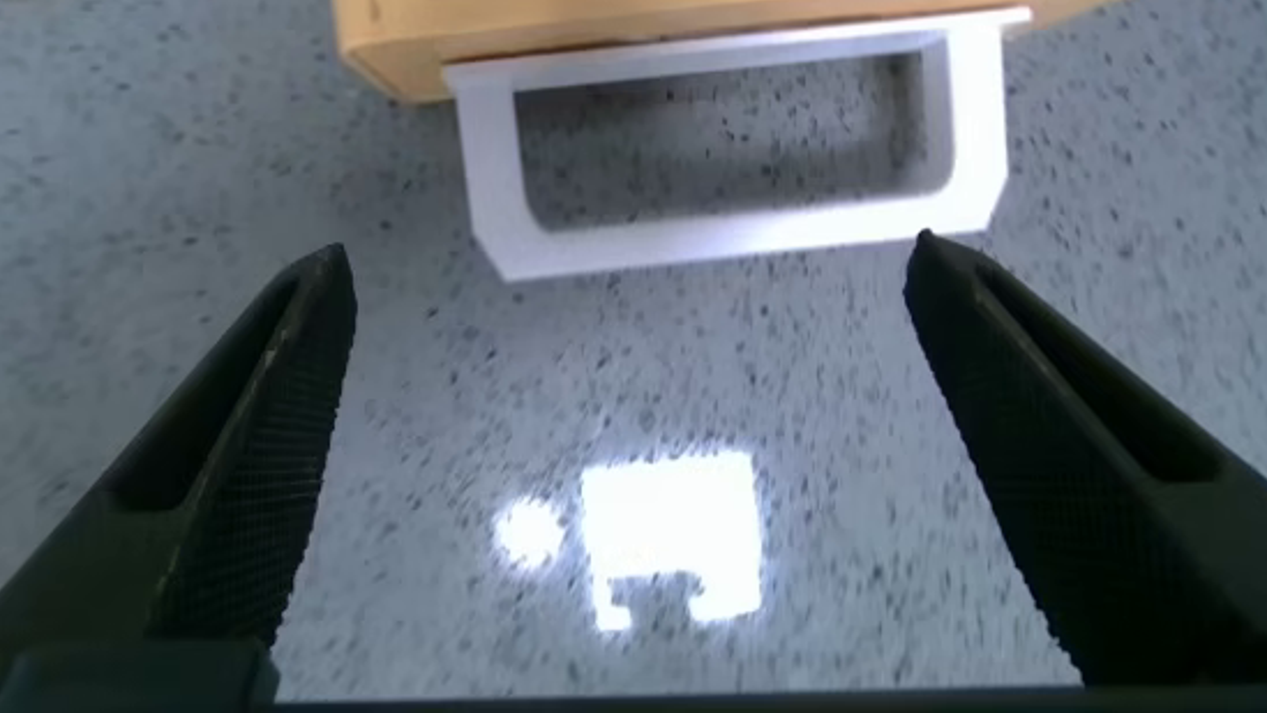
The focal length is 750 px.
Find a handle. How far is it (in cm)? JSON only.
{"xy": [951, 40], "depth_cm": 19.5}
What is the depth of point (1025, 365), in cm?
8.8
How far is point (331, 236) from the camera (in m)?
0.239
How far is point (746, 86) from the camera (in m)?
0.239
